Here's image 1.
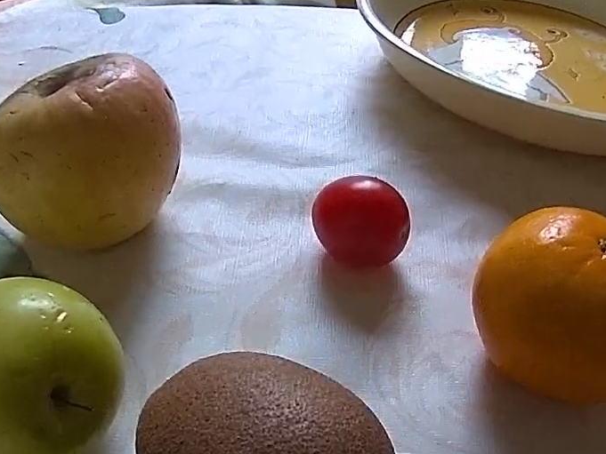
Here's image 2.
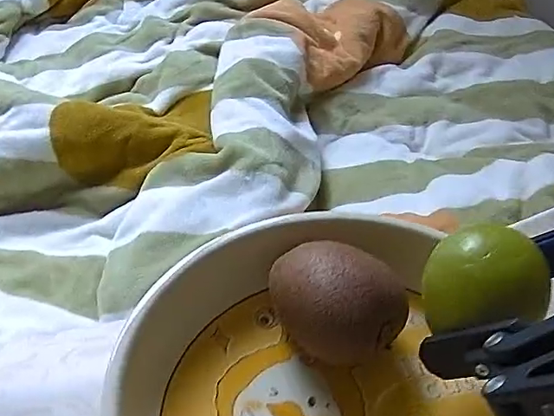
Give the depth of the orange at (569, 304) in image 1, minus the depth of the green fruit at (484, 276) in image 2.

-64 mm

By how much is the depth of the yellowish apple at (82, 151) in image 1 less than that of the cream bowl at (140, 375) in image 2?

61 mm

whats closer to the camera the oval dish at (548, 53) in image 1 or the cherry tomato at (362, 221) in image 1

the cherry tomato

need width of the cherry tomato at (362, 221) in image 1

32 mm

